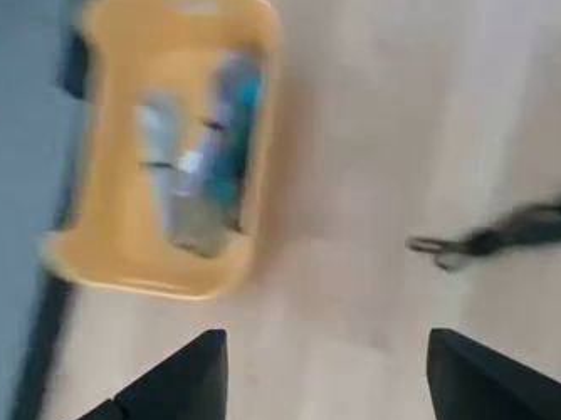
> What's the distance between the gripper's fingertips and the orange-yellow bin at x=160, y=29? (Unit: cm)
Approx. 36.4 cm
